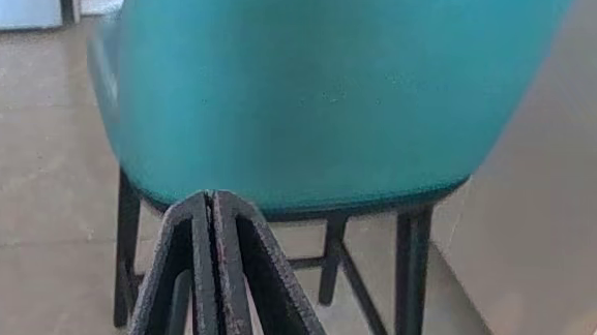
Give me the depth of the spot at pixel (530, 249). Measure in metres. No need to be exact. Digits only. 1.09
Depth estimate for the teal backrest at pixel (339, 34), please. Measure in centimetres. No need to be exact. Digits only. 53
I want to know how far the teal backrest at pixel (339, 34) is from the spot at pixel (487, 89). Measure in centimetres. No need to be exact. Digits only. 16
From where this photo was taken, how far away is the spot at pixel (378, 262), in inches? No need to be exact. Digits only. 58
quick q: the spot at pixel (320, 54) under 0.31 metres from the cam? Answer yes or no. No.
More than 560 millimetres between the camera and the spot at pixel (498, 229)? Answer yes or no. Yes.
